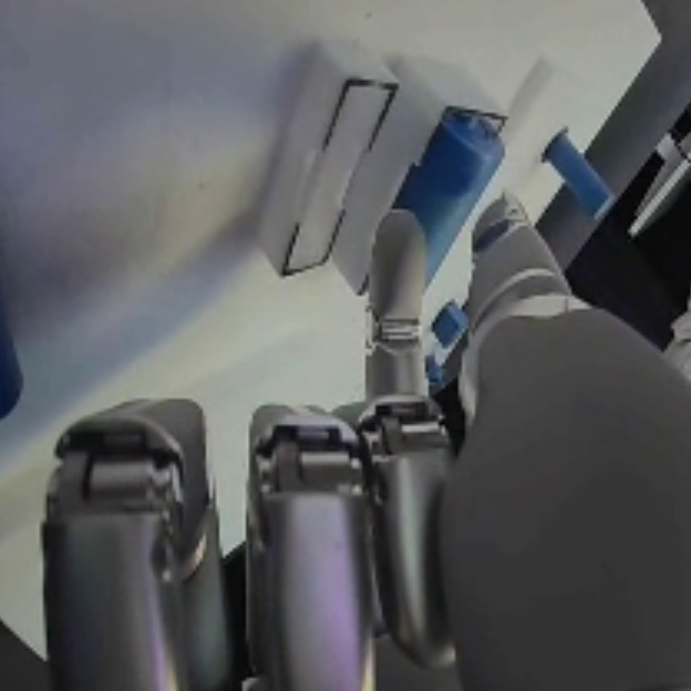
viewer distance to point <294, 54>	9.9 centimeters.
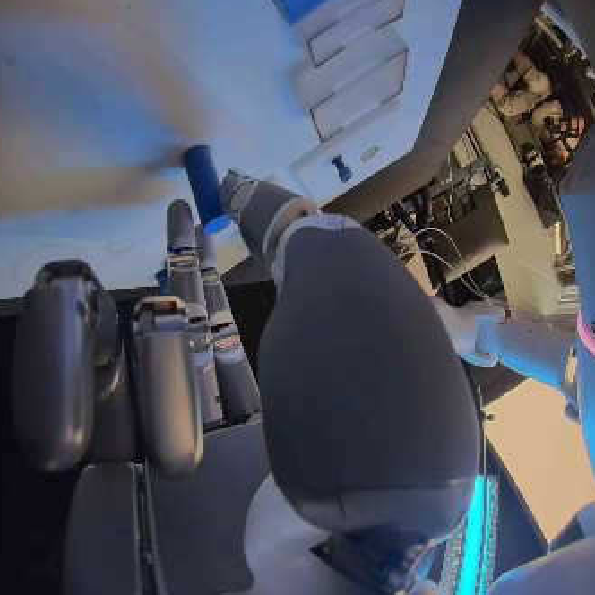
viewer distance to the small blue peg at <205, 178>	11.1 centimeters.
